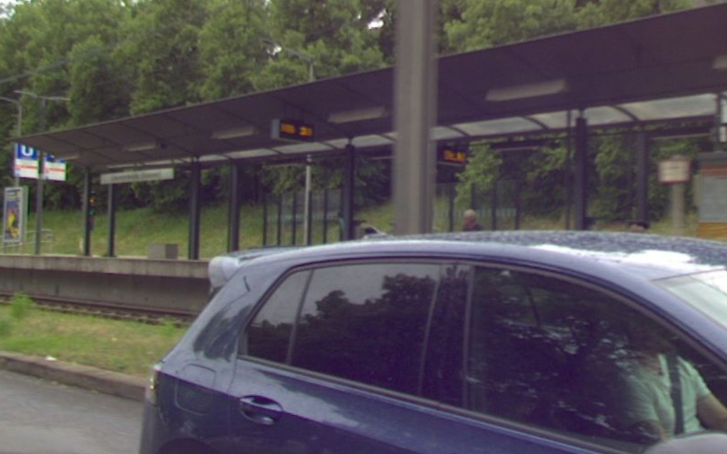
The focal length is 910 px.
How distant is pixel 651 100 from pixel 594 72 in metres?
1.26

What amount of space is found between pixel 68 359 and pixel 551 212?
109 ft

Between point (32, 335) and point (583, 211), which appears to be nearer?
point (32, 335)

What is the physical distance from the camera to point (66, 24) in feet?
233

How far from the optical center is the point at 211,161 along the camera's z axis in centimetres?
2379

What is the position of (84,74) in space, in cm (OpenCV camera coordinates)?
(-1842, -997, 6235)

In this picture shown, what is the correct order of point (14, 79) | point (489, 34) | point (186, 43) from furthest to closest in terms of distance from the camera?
1. point (14, 79)
2. point (186, 43)
3. point (489, 34)

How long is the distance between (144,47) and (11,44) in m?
20.1

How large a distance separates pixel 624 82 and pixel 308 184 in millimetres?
35998

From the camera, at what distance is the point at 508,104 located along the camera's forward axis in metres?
14.9

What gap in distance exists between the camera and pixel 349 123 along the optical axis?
56.4ft

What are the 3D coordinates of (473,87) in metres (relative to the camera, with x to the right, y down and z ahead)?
(1.88, -2.31, 15.25)

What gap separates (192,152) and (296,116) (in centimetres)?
554

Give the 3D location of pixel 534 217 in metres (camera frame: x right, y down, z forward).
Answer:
(7.84, -0.44, 40.71)

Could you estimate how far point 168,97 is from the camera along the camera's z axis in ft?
193

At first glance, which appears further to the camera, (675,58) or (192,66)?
(192,66)

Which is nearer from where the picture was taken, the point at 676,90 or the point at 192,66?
the point at 676,90

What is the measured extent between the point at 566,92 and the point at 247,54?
42542 mm

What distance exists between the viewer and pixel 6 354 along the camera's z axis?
10.6 metres

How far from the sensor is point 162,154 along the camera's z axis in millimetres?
22321

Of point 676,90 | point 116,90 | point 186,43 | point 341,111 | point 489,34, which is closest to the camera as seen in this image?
point 676,90

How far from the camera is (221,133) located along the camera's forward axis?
2105cm

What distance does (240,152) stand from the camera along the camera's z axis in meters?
22.4
